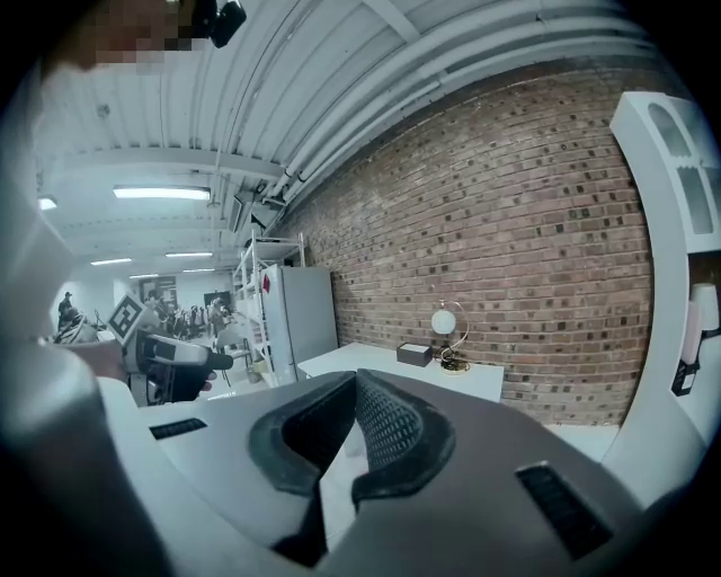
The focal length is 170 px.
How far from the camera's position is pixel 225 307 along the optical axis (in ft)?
14.41

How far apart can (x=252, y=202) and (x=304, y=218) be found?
32.66 inches

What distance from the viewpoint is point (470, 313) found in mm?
860

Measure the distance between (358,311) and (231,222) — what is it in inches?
110.40

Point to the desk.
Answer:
(373,366)

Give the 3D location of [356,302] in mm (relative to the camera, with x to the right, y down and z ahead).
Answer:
(-17, 167, 1523)

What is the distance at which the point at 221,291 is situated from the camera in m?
4.41

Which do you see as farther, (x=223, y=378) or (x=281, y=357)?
(x=223, y=378)

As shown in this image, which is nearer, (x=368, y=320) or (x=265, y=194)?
(x=368, y=320)

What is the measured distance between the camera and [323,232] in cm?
182.4

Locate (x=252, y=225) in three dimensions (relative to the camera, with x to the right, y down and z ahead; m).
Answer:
(-1.642, -0.907, 2.325)

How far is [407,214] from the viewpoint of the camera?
1.11 metres

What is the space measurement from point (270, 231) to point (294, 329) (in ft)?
8.43

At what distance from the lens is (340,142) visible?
1196mm

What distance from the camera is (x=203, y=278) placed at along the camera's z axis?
4.08 m

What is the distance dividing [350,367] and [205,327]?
5611mm

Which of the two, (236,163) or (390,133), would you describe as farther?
(236,163)

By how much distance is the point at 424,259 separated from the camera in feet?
3.43
